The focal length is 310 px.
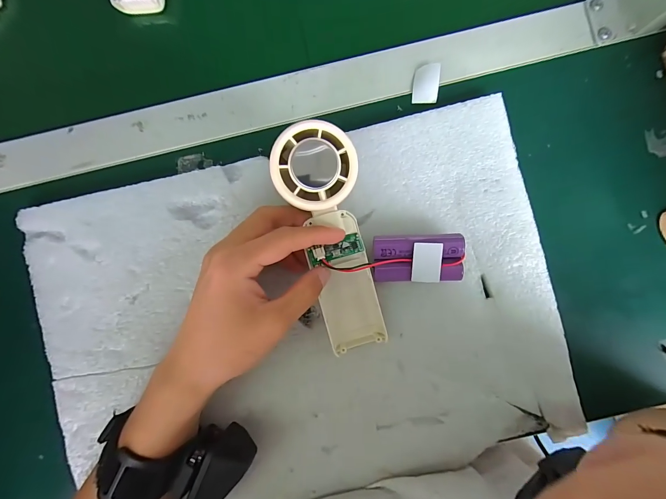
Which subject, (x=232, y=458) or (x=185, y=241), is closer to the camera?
(x=232, y=458)

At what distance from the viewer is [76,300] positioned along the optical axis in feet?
0.807

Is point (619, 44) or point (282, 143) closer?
point (282, 143)

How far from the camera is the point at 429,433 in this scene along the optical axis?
0.797ft

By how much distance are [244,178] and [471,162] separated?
0.603 feet

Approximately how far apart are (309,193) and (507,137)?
0.169 metres

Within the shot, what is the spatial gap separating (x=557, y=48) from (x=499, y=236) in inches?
6.78

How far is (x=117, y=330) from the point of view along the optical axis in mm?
248

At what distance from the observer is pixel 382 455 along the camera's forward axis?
243 millimetres

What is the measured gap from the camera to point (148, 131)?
26.2 cm

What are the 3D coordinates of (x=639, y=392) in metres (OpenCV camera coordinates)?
(0.248, 0.116, 0.249)

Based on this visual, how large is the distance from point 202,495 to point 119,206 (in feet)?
0.727

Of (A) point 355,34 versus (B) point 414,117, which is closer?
(B) point 414,117

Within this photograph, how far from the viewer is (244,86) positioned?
0.260m

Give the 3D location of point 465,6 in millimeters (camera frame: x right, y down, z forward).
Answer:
(238, -437, 553)

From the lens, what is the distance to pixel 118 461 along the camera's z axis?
0.616 ft

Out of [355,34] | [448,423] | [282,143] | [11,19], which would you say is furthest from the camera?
[355,34]

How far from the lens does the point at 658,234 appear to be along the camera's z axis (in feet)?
0.833

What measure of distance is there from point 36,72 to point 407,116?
14.65 inches

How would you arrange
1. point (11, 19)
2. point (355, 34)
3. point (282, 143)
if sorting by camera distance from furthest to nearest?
point (355, 34) > point (11, 19) > point (282, 143)

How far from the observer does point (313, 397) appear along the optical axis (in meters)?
0.245

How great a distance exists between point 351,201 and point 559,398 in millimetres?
230

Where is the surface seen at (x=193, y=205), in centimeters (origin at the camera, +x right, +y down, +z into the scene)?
(-11.3, -3.6, 25.1)
